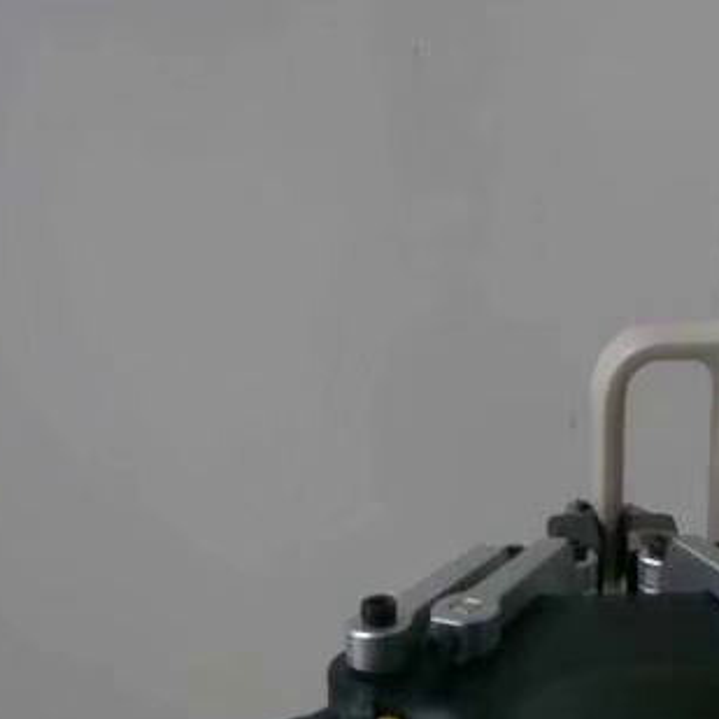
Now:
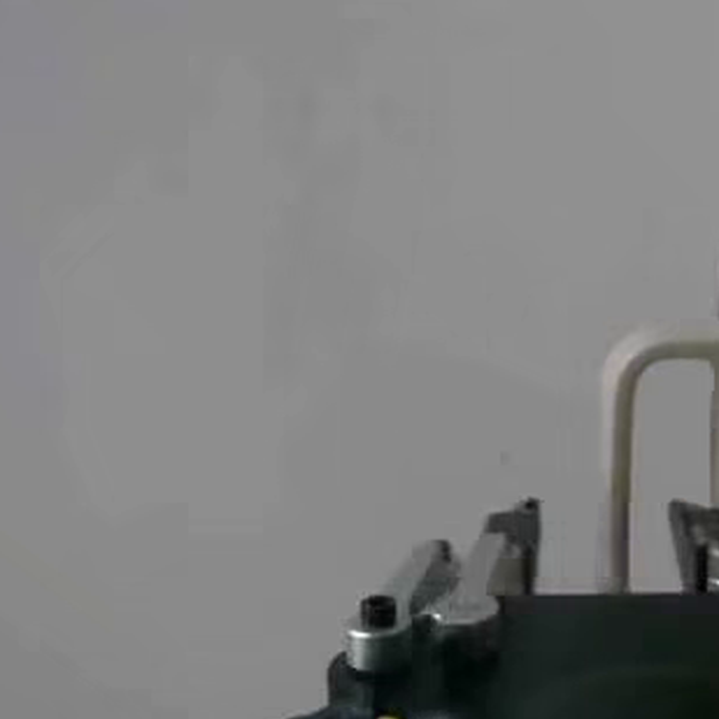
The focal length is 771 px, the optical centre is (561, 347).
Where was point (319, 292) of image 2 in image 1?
[416, 235]
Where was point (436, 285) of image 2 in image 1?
[529, 241]
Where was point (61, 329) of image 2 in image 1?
[165, 242]
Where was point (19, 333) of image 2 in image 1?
[125, 241]
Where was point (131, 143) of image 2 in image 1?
[253, 69]
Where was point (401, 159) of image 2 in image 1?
[511, 115]
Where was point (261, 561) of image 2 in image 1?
[328, 489]
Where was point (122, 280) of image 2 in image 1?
[228, 201]
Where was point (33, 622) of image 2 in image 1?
[105, 519]
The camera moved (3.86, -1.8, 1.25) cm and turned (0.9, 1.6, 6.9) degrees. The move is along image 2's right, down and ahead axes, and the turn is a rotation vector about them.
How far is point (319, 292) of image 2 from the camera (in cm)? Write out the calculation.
In image 1: (416, 235)
Lens distortion: small
Corrected for the turn = (416, 235) rotated by (-0.9, -1.6, -6.9) degrees = (382, 266)
Disparity in x = 382 - 319 = 63 px
Pixels from centre = 382 - 561 = -179 px
Depth = (focal length * move right - pixels from centre * move ahead) / disparity = (771 * 3.86 - (-179) * 1.25) / 63 = (2976.06 - (-223.75)) / 63 = 3199.81 / 63 = 50.8 cm
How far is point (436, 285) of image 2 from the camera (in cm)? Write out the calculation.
In image 1: (529, 241)
Lens distortion: small
Corrected for the turn = (529, 241) rotated by (-0.9, -1.6, -6.9) degrees = (496, 259)
Disparity in x = 496 - 436 = 60 px
Pixels from centre = 496 - 561 = -65 px
Depth = (focal length * move right - pixels from centre * move ahead) / disparity = (771 * 3.86 - (-65) * 1.25) / 60 = (2976.06 - (-81.25)) / 60 = 3057.31 / 60 = 51.0 cm
